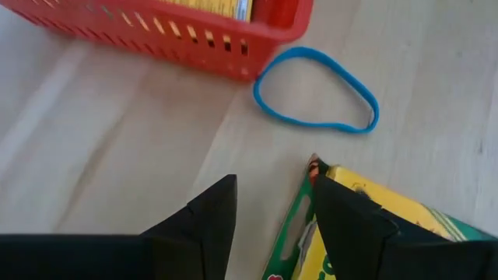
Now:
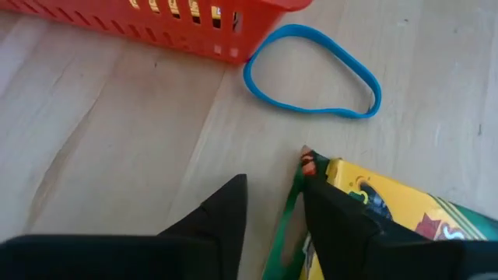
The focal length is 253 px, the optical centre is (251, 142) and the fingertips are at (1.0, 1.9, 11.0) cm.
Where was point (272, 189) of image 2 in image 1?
[275, 192]
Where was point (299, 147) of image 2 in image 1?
[307, 155]
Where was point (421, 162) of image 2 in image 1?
[418, 175]
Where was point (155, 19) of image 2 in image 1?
[177, 43]
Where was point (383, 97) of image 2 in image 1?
[382, 115]
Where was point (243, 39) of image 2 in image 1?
[251, 61]
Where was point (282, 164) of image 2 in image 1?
[287, 170]
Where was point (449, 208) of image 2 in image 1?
[442, 218]
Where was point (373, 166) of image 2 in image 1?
[370, 175]
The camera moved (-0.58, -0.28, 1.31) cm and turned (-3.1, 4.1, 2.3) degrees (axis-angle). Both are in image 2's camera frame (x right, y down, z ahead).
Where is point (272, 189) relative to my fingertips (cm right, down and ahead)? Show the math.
Match in image 1: (275, 192)
Lens distortion: small
Without the rotation = (275, 192) rotated by (3.1, -4.1, -2.3) degrees = (258, 177)
Shift in x = 258 − 272 = -14 px
Pixels from centre = 258 − 251 = 7 px
Depth = (focal length × move right − pixels from centre × move ahead) ÷ shift = (253 × (-0.58) − 7 × 1.31) ÷ (-14) = (-146.74 − 9.17) ÷ (-14) = -155.91 ÷ (-14) = 11.1 cm
Right of the camera = (x − centre x) × depth ÷ focal length = (272 − 251) × 11.1 ÷ 253 = 0.9 cm
Down from the camera = (y − centre y) × depth ÷ focal length = (189 − 142) × 11.1 ÷ 253 = 2.1 cm
Offset = (right, down, depth) − fingertips = (0.9, 2.1, 11.1) − (1.0, 1.9, 11.0) = (-0.1, 0.2, 0.1) cm
Between the fingers? yes
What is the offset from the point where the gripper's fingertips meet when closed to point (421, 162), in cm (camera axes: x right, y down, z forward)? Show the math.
Match in image 1: (418, 175)
Lens distortion: small
Without the rotation = (418, 175) rotated by (3.1, -4.1, -2.3) degrees = (393, 154)
Shift in x = 393 − 421 = -28 px
Pixels from centre = 393 − 251 = 142 px
Depth = (focal length × move right − pixels from centre × move ahead) ÷ shift = (253 × (-0.58) − 142 × 1.31) ÷ (-28) = (-146.74 − 186.02) ÷ (-28) = -332.76 ÷ (-28) = 11.9 cm
Right of the camera = (x − centre x) × depth ÷ focal length = (421 − 251) × 11.9 ÷ 253 = 8.0 cm
Down from the camera = (y − centre y) × depth ÷ focal length = (162 − 142) × 11.9 ÷ 253 = 0.9 cm
Offset = (right, down, depth) − fingertips = (8.0, 0.9, 11.9) − (1.0, 1.9, 11.0) = (7.0, -1.0, 0.9) cm
Between the fingers? no
